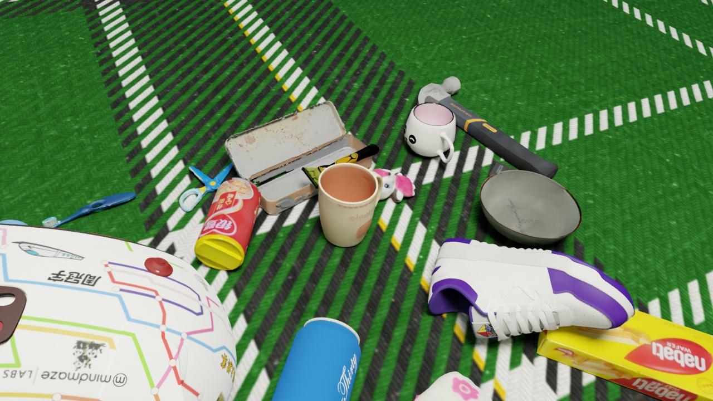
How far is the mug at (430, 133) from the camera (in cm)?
89.4
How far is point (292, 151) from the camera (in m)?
0.811
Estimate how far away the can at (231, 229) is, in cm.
72.3
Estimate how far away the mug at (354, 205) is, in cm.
74.2
